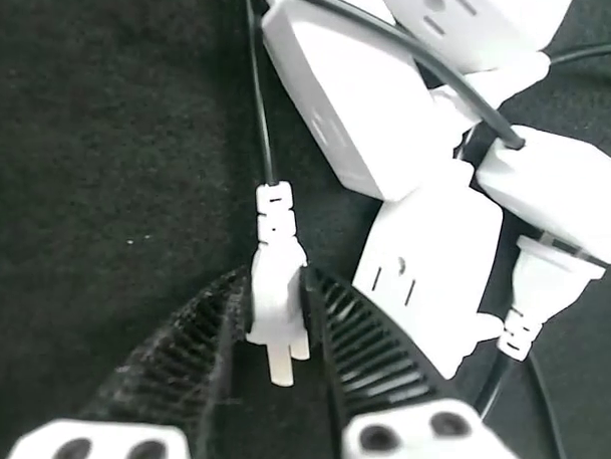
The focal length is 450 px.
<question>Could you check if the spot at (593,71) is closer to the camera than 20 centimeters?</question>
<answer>yes</answer>
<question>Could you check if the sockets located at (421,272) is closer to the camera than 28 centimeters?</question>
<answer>yes</answer>
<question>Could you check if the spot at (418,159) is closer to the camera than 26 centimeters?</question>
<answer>yes</answer>
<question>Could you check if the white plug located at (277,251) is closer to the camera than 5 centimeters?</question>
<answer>no</answer>
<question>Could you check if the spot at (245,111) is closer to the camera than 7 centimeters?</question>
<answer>no</answer>
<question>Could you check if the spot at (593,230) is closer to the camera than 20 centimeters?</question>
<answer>yes</answer>
